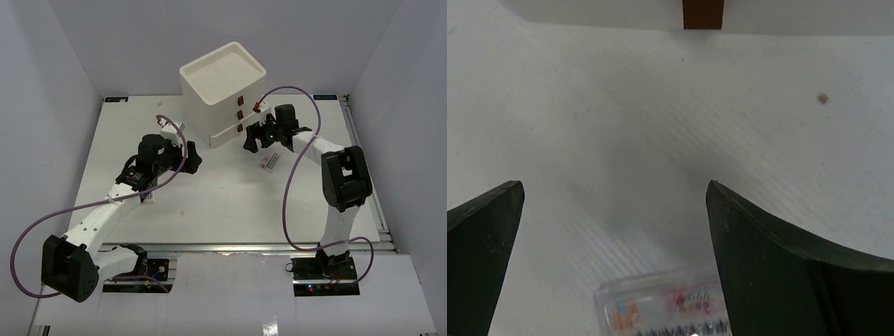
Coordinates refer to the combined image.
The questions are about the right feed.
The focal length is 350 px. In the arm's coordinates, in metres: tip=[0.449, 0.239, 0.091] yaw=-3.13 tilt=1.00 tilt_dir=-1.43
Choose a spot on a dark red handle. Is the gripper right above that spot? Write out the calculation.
Dark red handle: at (703, 2)
Going straight down, the gripper lands at: (638, 190)
Offset right in the image ≈ 0.039 m
Offset up in the image ≈ 0.090 m
Image right, in the arm's axes = (cos(yaw), sin(yaw)) = (cos(-3.13), sin(-3.13)) = (-1.000, -0.012)
Image up, in the arm's axes = (-sin(yaw), cos(yaw)) = (0.012, -1.000)
Move = offset right × image right + offset up × image up = 0.039 × (-1.000, -0.012) + 0.090 × (0.012, -1.000) = (-0.038, -0.090) m
Goal = tip + move = (0.449, 0.239) + (-0.038, -0.090) = (0.411, 0.149) m
Length of the move = √((-0.038)² + (-0.090)²) = 0.098 m
Lined up (within 0.02 m)? 0.098 ≥ 0.02, so no
